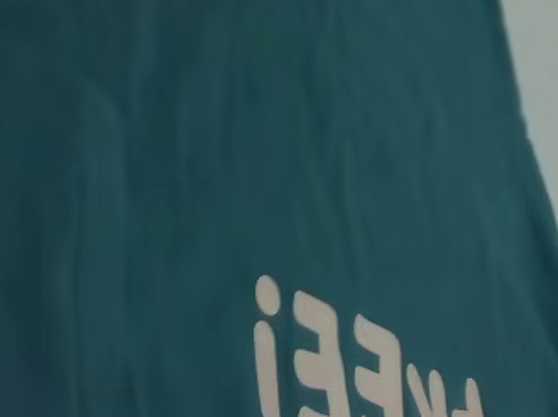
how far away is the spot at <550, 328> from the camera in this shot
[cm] 56.3 centimeters
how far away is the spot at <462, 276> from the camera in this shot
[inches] 19.4 inches
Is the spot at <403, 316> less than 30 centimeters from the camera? nope
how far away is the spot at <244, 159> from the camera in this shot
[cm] 36.0 centimeters
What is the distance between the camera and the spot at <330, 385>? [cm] 35.7 centimeters
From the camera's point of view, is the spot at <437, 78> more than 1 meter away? nope
